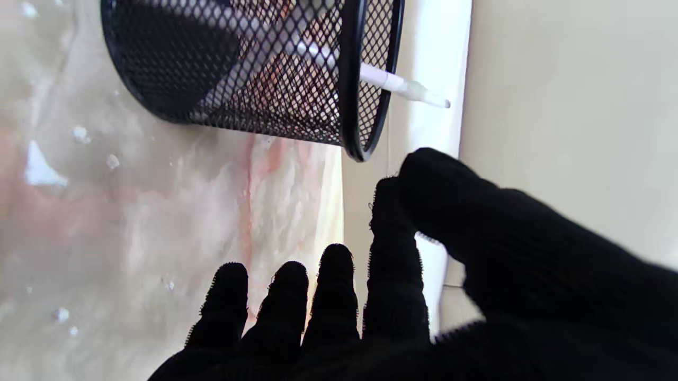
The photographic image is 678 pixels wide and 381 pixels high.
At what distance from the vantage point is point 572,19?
0.272m

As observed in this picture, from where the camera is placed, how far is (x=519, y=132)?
0.983 ft

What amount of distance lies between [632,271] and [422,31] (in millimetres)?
301

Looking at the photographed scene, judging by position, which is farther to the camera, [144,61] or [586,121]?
[586,121]

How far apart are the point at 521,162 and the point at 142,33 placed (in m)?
0.335

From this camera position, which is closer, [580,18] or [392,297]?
[392,297]

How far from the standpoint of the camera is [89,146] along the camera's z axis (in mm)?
111

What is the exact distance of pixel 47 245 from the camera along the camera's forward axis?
0.338 ft

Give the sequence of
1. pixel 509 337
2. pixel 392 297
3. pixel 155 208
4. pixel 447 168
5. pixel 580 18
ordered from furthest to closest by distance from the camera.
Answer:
pixel 580 18
pixel 155 208
pixel 392 297
pixel 447 168
pixel 509 337

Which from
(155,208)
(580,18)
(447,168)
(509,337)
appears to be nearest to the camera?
(509,337)

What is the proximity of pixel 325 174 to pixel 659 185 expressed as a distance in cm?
33.3

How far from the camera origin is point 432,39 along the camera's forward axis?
0.953 feet

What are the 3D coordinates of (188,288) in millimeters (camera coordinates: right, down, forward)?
(-88, 62, 181)

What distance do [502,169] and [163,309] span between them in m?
0.328

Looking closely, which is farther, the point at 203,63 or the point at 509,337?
the point at 203,63

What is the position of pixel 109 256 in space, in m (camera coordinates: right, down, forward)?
(-0.097, 0.030, 0.127)

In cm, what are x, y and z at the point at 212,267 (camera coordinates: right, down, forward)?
(-8.1, 5.4, 20.0)

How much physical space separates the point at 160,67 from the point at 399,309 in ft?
0.424

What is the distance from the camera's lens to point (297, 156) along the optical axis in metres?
0.308

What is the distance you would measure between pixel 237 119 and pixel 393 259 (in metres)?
0.088

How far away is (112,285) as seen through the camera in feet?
0.429

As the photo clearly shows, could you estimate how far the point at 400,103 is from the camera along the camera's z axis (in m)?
0.291

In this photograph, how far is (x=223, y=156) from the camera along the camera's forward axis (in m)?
0.191
